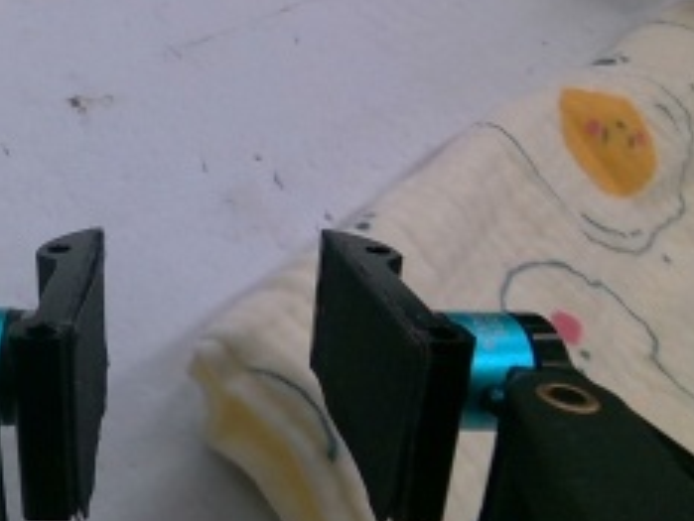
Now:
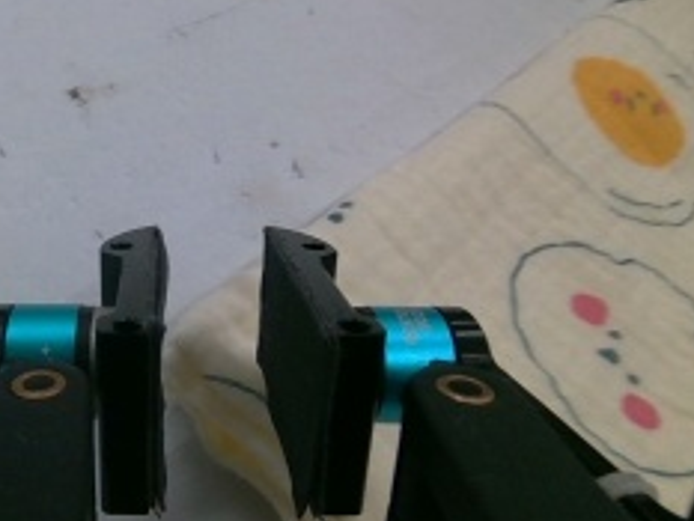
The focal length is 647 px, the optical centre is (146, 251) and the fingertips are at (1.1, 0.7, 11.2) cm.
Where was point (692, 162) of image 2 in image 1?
[655, 194]
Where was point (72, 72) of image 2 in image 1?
[74, 82]
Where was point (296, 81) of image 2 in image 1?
[280, 102]
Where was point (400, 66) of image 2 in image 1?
[377, 94]
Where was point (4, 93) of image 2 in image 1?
[10, 98]
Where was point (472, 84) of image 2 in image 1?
[442, 113]
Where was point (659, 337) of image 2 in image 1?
[618, 359]
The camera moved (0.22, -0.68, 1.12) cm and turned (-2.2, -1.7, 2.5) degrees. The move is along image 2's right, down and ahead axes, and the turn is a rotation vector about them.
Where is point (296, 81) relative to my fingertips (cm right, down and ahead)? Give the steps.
In image 1: (280, 102)
Lens distortion: small
With the camera's turn undone = (280, 102) rotated by (2.2, 1.7, -2.5) degrees = (294, 68)
Parallax in y = 68 - 81 = -13 px
Pixels from centre = 68 - 251 = -183 px
Depth = (focal length * move down - pixels from centre * move ahead) / parallax = (647 * (-0.68) - (-183) * 1.12) / (-13) = (-439.96 - (-204.96)) / (-13) = -235 / (-13) = 18.1 cm
Right of the camera = (x - centre x) * depth / focal length = (296 - 146) * 18.1 / 647 = 4.2 cm
Down from the camera = (y - centre y) * depth / focal length = (81 - 251) * 18.1 / 647 = -4.8 cm
Offset = (right, down, depth) - fingertips = (4.2, -4.8, 18.1) - (1.1, 0.7, 11.2) = (3.1, -5.5, 6.9) cm
Between the fingers? no
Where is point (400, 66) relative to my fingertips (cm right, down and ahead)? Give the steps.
In image 1: (377, 94)
Lens distortion: small
With the camera's turn undone = (377, 94) rotated by (2.2, 1.7, -2.5) degrees = (394, 55)
Parallax in y = 55 - 66 = -11 px
Pixels from centre = 55 - 251 = -196 px
Depth = (focal length * move down - pixels from centre * move ahead) / parallax = (647 * (-0.68) - (-196) * 1.12) / (-11) = (-439.96 - (-219.52)) / (-11) = -220.44 / (-11) = 20.0 cm
Right of the camera = (x - centre x) * depth / focal length = (400 - 146) * 20.0 / 647 = 7.9 cm
Down from the camera = (y - centre y) * depth / focal length = (66 - 251) * 20.0 / 647 = -5.7 cm
Offset = (right, down, depth) - fingertips = (7.9, -5.7, 20.0) - (1.1, 0.7, 11.2) = (6.8, -6.4, 8.8) cm
Between the fingers? no
